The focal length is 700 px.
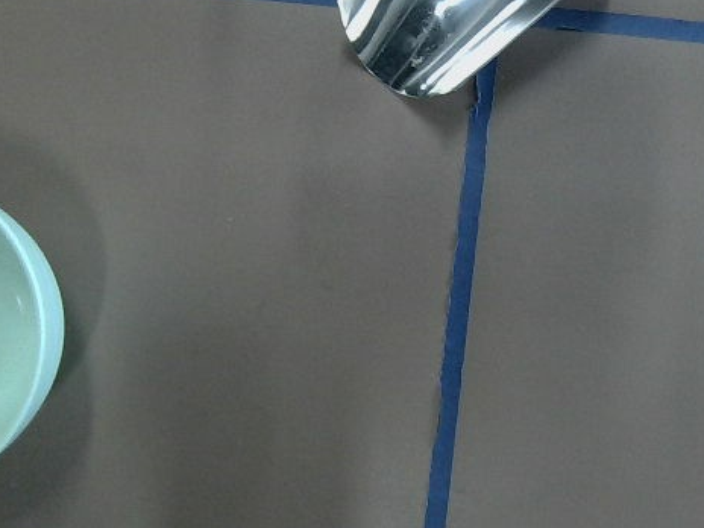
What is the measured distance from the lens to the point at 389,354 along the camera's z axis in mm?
335

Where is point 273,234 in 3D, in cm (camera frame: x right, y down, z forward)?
(-3.7, -1.4, 34.1)

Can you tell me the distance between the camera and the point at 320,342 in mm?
339

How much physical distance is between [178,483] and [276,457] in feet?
0.161

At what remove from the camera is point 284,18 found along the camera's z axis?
33.9 centimetres

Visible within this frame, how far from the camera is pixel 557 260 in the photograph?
327 millimetres

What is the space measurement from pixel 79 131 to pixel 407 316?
0.182 m

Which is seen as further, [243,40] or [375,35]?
[243,40]

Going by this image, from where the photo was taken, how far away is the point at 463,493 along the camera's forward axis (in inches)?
13.08

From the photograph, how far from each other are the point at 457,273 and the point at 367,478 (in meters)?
0.106

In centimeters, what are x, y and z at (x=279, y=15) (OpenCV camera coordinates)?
(-3.5, -12.0, 34.0)

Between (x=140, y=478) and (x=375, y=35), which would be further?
(x=140, y=478)

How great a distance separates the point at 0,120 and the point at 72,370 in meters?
0.127

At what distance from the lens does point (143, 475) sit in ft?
1.142

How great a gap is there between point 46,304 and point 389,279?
0.155 meters

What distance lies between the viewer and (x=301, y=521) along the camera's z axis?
13.40 inches

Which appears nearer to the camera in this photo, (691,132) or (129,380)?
(691,132)

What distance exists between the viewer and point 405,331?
1.098 feet

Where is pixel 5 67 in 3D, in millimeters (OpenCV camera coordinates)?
(-169, -96, 354)

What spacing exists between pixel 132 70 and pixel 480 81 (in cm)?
16.8

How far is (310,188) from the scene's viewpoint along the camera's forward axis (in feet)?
1.111
